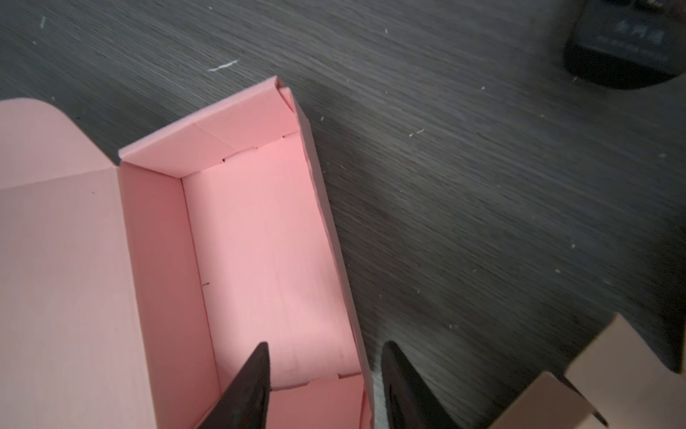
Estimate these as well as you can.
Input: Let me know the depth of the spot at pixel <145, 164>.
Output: 14.2 centimetres
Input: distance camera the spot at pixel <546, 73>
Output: 13.0 centimetres
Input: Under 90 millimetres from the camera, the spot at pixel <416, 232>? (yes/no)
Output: no
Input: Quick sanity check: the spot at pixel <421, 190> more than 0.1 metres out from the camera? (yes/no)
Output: yes
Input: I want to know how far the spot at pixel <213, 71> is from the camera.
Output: 17.2 centimetres
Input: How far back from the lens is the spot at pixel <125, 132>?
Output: 18.5 centimetres
